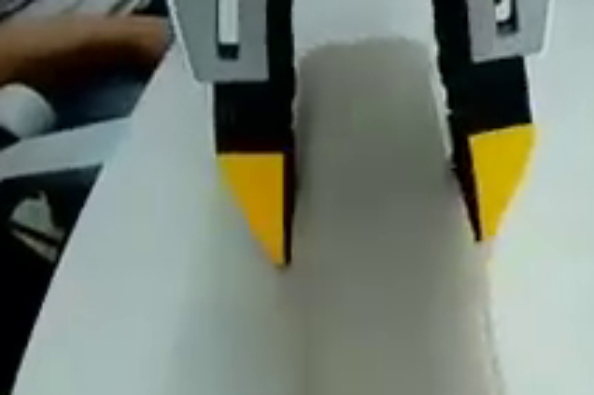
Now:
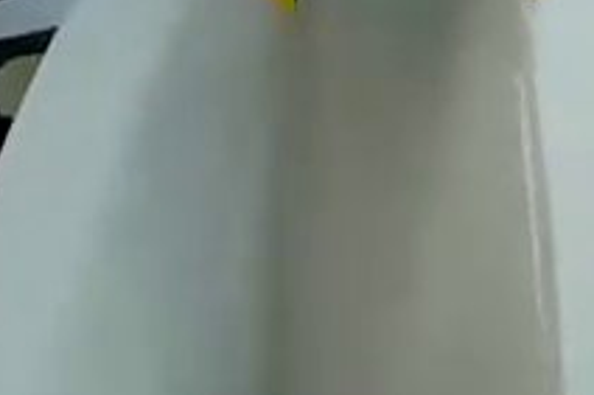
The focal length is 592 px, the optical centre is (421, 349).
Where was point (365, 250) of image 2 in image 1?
[375, 278]
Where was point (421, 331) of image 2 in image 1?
[415, 321]
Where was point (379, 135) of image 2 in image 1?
[377, 212]
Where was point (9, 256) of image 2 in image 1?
[87, 316]
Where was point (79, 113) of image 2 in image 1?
[141, 216]
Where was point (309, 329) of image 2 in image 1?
[341, 326]
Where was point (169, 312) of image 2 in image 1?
[226, 348]
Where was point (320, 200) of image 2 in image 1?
[342, 252]
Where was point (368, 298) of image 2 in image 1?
[379, 304]
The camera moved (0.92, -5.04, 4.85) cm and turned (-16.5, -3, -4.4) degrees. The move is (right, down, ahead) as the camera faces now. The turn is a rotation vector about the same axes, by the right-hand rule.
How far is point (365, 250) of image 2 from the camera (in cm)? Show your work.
Same point in image 1: (375, 278)
Lens distortion: small
Corrected for the turn = (375, 278) rotated by (16.5, 3, 4.4) degrees = (417, 92)
Disparity in y = 92 - 250 = -158 px
Pixels from centre = 92 - 349 = -257 px
Depth = (focal length * move down - pixels from centre * move ahead) / disparity = (592 * (-5.04) - (-257) * 4.85) / (-158) = (-2983.68 - (-1246.45)) / (-158) = -1737.23 / (-158) = 11.0 cm
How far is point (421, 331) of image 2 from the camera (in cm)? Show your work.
Same point in image 1: (415, 321)
Lens distortion: small
Corrected for the turn = (415, 321) rotated by (16.5, 3, 4.4) degrees = (456, 144)
Disparity in y = 144 - 331 = -187 px
Pixels from centre = 144 - 349 = -205 px
Depth = (focal length * move down - pixels from centre * move ahead) / disparity = (592 * (-5.04) - (-205) * 4.85) / (-187) = (-2983.68 - (-994.25)) / (-187) = -1989.43 / (-187) = 10.6 cm
